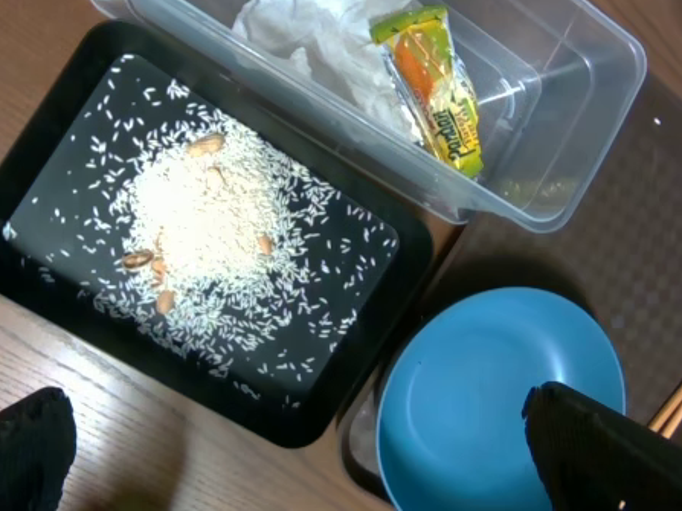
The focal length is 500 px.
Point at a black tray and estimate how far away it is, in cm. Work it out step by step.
Pixel: (12, 272)
Edges: (25, 131), (387, 338)
Size in the image = sqrt((387 - 25)**2 + (338 - 131)**2) = 417 px
True size ~ 29.7 cm
Distance from the camera = focal length * true size / size in the image = 500 * 29.7 / 417 = 35.6 cm
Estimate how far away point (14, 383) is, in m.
0.346
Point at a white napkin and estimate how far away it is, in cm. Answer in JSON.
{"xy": [312, 9], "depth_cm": 33.5}
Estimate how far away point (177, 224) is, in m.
0.354
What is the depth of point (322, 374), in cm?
38.2
